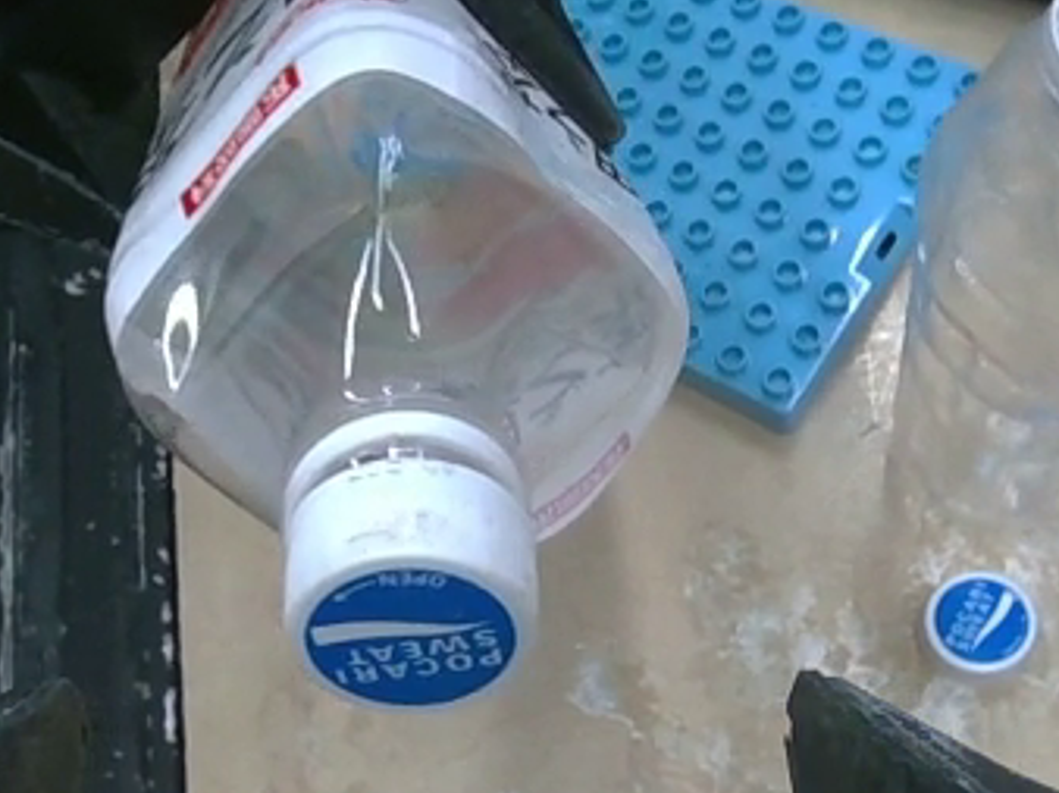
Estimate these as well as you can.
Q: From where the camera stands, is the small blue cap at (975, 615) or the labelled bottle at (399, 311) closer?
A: The labelled bottle.
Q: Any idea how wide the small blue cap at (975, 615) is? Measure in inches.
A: 1.1 in.
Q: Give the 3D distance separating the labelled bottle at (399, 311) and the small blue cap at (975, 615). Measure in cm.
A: 23.5 cm.
